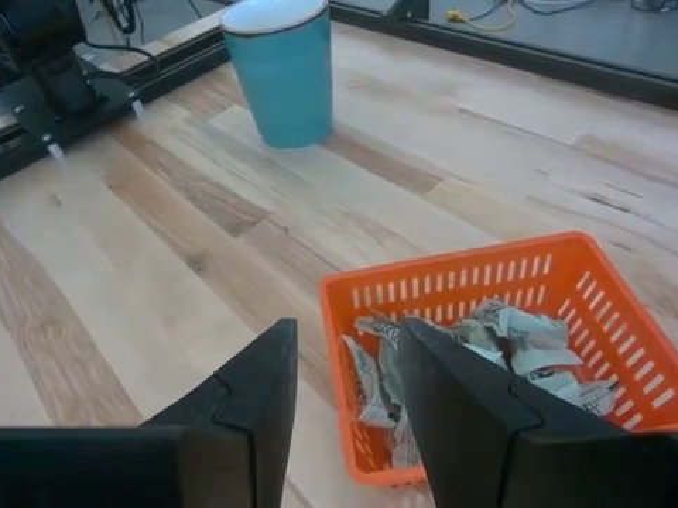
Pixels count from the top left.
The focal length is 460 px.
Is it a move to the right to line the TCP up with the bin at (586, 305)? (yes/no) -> yes
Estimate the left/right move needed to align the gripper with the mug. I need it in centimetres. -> 3.3 cm to the left
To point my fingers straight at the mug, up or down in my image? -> up
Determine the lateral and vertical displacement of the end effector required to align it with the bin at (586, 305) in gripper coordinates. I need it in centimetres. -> 14.7 cm to the right, then 5.9 cm down
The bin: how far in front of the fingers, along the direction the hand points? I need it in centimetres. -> approx. 13.5 cm
